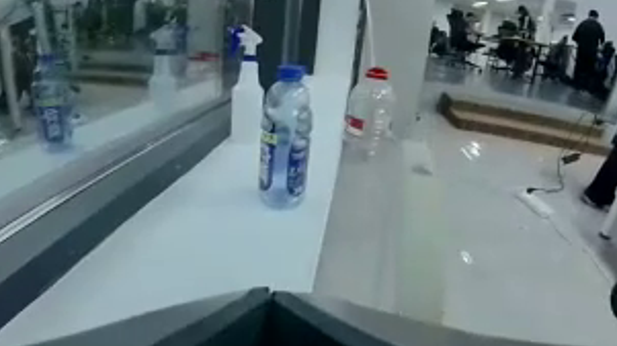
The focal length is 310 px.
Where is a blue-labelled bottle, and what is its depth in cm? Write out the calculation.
Pixel: (290, 119)
Edges: (282, 208), (288, 66)
Size in pixels = sqrt((288 - 282)^2 + (208 - 66)^2) = 142 px
True size ≈ 23.9 cm
Distance from the camera = focal length * true size / size in pixels = 310 * 23.9 / 142 = 52.2 cm
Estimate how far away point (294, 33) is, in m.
1.907
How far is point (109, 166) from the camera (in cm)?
51.2
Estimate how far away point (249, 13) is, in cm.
106.0
